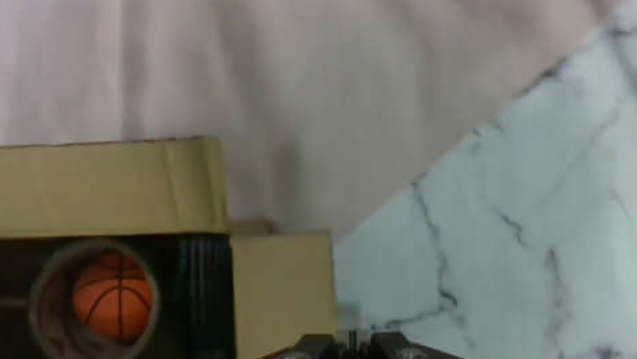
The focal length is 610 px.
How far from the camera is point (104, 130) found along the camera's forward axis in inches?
18.59

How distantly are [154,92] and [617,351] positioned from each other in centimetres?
40.2

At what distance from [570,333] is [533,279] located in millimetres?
49

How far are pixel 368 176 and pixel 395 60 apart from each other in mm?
92

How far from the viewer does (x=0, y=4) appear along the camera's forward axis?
1.564 feet

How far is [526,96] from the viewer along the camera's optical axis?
0.462 metres

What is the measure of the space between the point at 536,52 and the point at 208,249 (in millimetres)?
285

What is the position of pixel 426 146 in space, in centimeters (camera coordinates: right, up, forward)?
(8.3, 2.5, 46.4)

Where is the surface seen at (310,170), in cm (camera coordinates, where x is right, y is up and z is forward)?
(-0.6, 0.7, 46.7)

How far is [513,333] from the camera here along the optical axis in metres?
0.458

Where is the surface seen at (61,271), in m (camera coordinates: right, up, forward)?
(-0.168, -0.060, 0.419)

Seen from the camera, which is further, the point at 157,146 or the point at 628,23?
the point at 628,23

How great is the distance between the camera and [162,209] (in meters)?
0.319

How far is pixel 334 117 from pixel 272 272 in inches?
7.05

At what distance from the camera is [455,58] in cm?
46.5

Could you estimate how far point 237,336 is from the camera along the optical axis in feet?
1.075

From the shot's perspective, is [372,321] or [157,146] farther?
[372,321]

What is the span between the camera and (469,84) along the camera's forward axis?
1.522 feet

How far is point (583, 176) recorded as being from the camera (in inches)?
18.07

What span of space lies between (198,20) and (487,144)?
24.0cm
